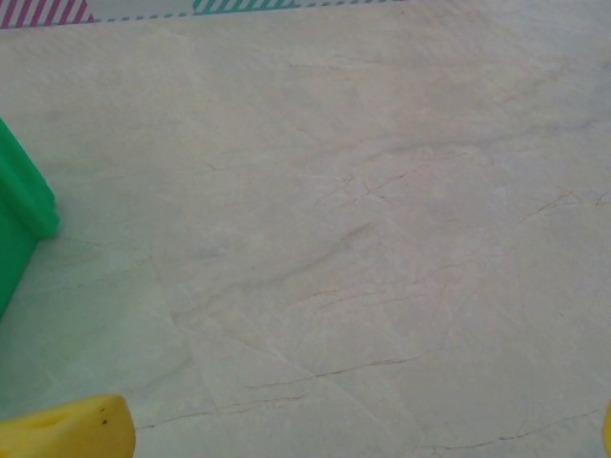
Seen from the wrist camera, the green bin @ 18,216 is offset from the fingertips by 15.3 cm left.
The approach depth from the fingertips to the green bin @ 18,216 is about 12.2 cm.
